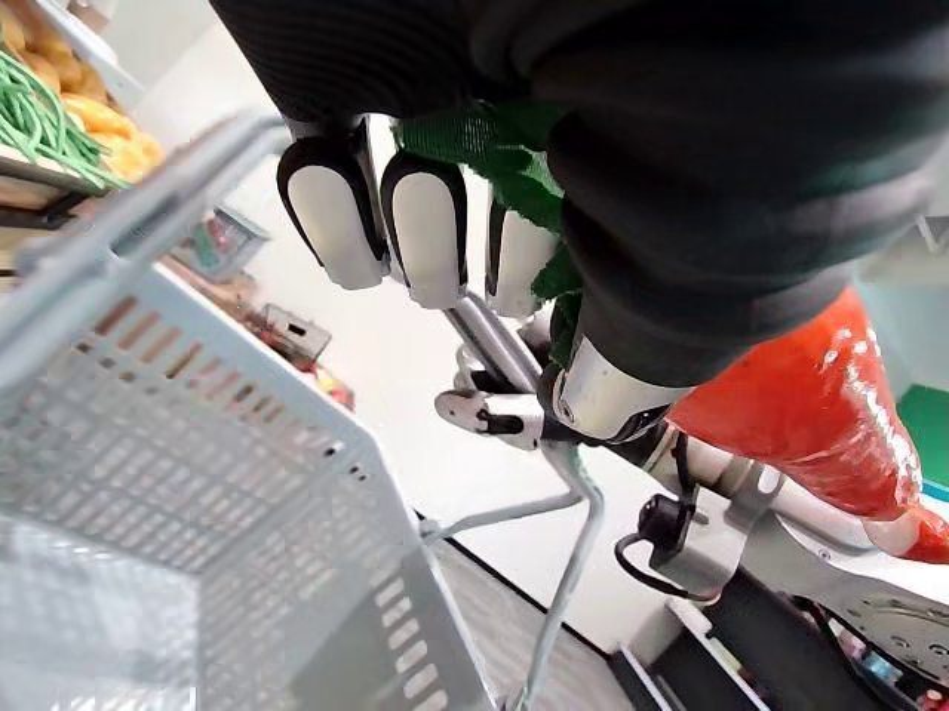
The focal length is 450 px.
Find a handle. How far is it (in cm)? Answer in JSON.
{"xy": [423, 191], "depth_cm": 9.9}
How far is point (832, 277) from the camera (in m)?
0.07
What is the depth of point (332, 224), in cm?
10.8
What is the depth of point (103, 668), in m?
0.28
